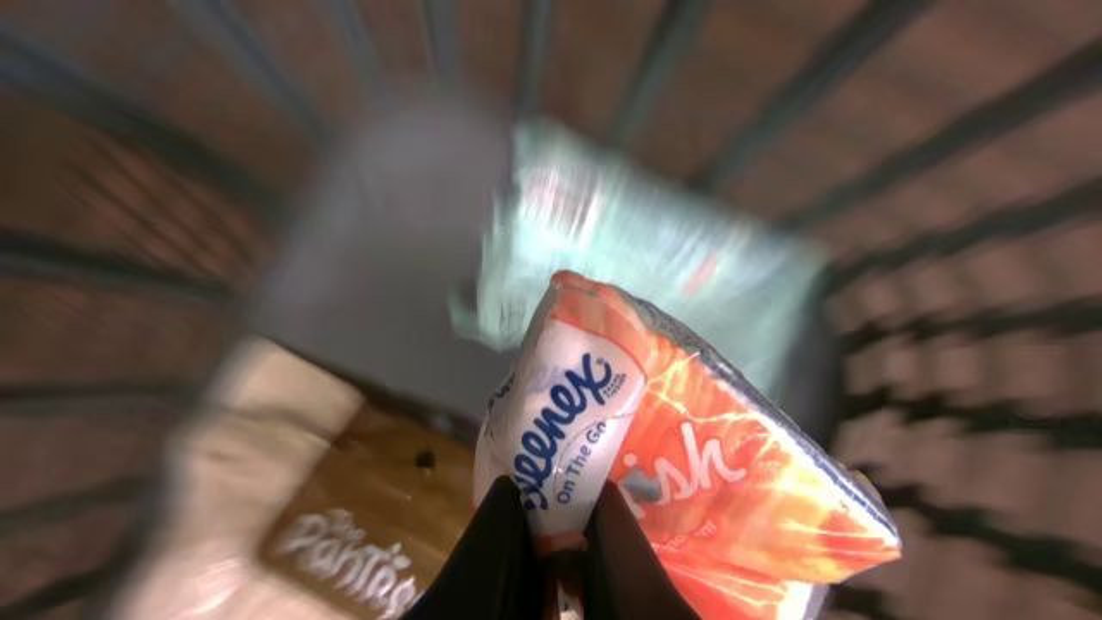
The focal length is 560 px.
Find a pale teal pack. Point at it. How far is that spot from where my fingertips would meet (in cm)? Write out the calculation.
Where the fingertips would meet: at (547, 509), depth ≈ 9.5 cm
Pale teal pack: at (594, 221), depth ≈ 25.3 cm
Ahead = object depth − fingertip depth = 25.3 − 9.5 = 15.8 cm
Right of the fingertips ≈ 2.0 cm
Down from the fingertips ≈ -7.4 cm
Distance = √(ahead² + right² + down²) = √(15.8² + 2.0² + (-7.4)²) = 17.6 cm
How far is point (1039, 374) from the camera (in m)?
0.152
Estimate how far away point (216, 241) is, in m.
0.195
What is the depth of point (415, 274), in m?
0.248
